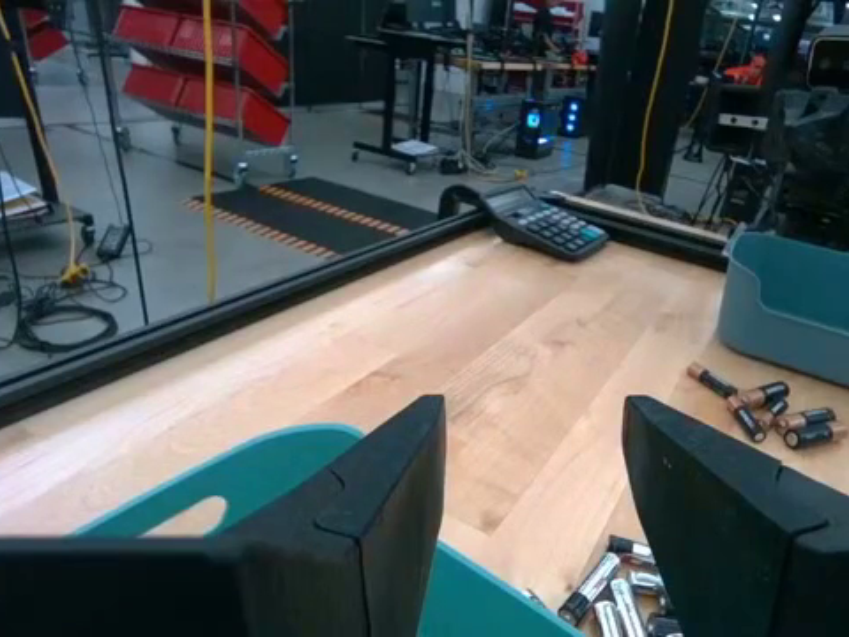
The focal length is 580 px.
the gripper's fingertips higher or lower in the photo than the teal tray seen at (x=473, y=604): higher
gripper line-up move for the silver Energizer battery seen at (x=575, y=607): right by 1.0 inches; down by 5.7 inches
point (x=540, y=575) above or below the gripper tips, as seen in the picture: below
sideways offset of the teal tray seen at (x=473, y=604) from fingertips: left by 0.6 inches
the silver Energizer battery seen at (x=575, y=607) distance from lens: 9.8 inches
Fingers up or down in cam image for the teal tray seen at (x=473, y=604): down
